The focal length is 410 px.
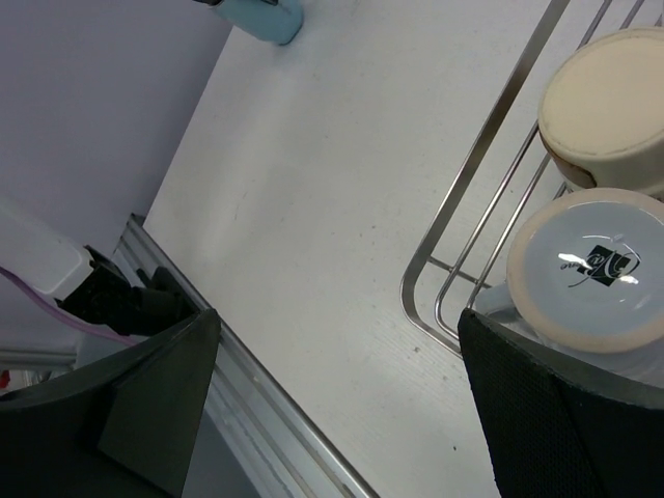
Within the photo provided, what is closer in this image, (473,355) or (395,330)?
(473,355)

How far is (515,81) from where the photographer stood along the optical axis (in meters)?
0.33

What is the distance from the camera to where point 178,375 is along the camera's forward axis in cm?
11.0

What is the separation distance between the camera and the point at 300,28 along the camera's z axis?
1.815 ft

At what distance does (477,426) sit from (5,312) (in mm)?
789

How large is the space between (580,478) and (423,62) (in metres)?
0.40

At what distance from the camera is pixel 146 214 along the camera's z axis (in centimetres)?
77.7

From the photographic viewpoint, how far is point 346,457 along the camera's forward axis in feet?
1.15

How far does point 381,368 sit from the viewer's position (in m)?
0.35

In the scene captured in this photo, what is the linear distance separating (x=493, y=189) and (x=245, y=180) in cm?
34.4

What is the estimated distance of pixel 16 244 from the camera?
40.6 centimetres

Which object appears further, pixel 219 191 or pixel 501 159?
pixel 219 191

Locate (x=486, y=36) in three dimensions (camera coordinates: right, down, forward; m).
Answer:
(0.130, -0.195, 0.360)

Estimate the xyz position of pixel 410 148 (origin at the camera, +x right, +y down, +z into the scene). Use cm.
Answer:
(6.6, -10.1, 38.5)

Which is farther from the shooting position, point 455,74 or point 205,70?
point 205,70

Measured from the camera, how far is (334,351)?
385 millimetres

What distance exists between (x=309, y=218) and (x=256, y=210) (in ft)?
0.33

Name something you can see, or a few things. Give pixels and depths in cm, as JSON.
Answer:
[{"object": "dish rack", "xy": [488, 145], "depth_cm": 30.7}]
